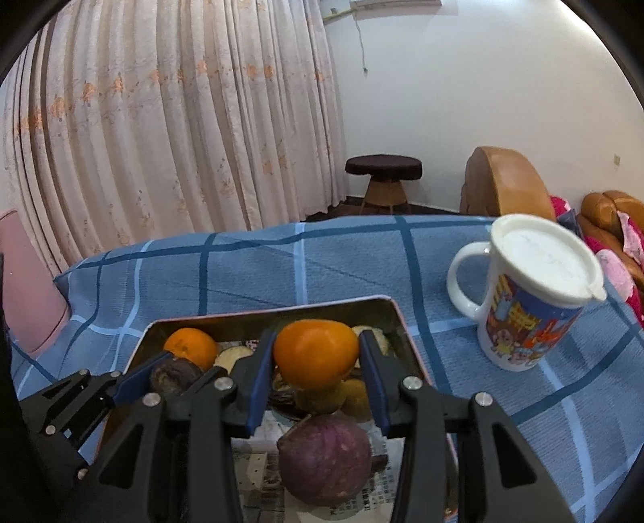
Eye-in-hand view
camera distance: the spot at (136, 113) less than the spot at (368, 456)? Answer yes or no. No.
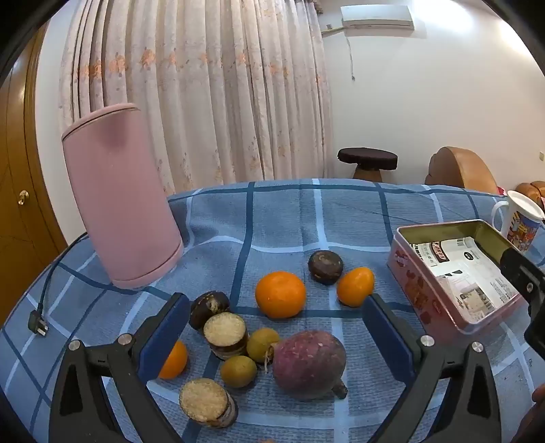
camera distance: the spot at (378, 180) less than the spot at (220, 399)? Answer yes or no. No.
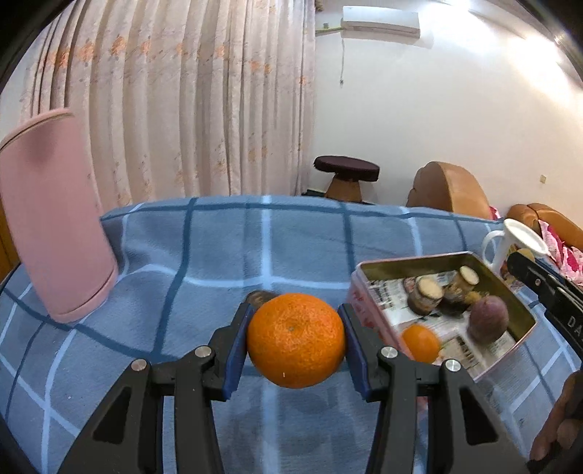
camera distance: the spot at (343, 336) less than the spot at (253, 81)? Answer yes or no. Yes.
